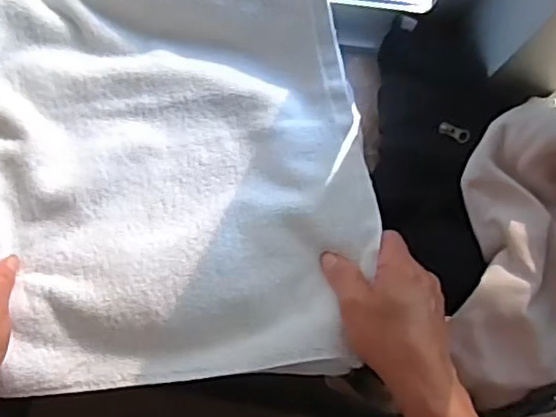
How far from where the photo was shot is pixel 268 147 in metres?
0.562

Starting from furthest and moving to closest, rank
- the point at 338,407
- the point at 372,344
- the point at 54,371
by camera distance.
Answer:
1. the point at 338,407
2. the point at 54,371
3. the point at 372,344

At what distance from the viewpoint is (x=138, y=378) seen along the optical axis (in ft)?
1.672

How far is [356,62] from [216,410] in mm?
1035

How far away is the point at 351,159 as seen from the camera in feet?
1.790

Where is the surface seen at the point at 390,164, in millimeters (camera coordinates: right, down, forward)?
(104, -43, 613)

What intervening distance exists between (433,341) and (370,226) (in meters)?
0.104

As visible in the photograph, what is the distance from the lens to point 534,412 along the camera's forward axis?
522mm

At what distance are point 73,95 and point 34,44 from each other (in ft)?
0.252

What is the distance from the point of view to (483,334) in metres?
0.503

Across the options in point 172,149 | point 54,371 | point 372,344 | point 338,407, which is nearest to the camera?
point 372,344

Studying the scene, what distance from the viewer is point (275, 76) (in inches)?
22.84

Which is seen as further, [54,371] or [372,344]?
[54,371]

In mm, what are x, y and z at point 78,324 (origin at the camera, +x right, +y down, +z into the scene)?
(-174, 102, 506)

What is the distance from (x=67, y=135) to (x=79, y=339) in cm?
19.1

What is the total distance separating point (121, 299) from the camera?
0.504 metres

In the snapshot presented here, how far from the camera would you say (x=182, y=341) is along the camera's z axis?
0.506 m

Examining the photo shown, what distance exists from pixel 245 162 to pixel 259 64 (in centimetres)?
9.9

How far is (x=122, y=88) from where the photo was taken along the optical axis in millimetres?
562

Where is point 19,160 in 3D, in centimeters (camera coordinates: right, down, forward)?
(-24.1, -4.5, 52.7)

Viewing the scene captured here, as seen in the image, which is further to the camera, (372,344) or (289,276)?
(289,276)

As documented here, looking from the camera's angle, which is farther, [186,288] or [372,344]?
[186,288]

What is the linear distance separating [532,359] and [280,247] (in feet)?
0.666
